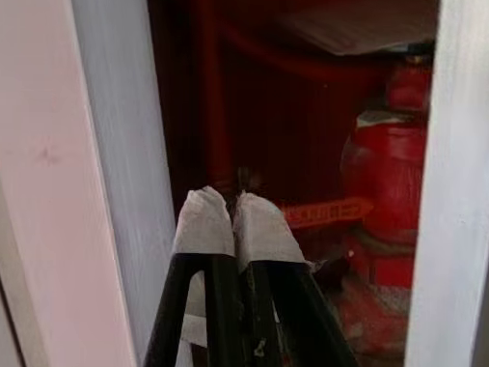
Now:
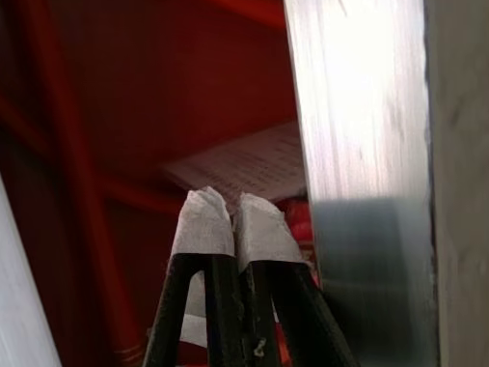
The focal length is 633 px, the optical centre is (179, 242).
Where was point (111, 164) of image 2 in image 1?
[227, 13]
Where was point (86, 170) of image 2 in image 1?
[207, 6]
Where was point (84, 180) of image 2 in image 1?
[204, 15]
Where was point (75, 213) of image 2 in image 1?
[190, 49]
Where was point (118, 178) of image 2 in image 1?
[231, 26]
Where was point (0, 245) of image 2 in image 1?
[131, 46]
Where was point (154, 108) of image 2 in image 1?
out of view
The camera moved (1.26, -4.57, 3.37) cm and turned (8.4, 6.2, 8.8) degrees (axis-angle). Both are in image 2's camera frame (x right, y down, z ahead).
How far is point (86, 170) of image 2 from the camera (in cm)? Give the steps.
Match in image 1: (207, 6)
Lens distortion: small
Without the rotation = (207, 6) rotated by (-8.4, -6.2, -8.8) degrees = (111, 110)
Disparity in y = 110 - 170 = -60 px
Pixels from centre = 110 - 242 = -132 px
Depth = (focal length * move down - pixels from centre * move ahead) / disparity = (633 * (-4.57) - (-132) * 3.37) / (-60) = (-2892.81 - (-444.84)) / (-60) = -2447.97 / (-60) = 40.8 cm
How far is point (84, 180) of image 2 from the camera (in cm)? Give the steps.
Match in image 1: (204, 15)
Lens distortion: small
Without the rotation = (204, 15) rotated by (-8.4, -6.2, -8.8) degrees = (109, 118)
Disparity in y = 118 - 180 = -62 px
Pixels from centre = 118 - 242 = -124 px
Depth = (focal length * move down - pixels from centre * move ahead) / disparity = (633 * (-4.57) - (-124) * 3.37) / (-62) = (-2892.81 - (-417.88)) / (-62) = -2474.93 / (-62) = 39.9 cm
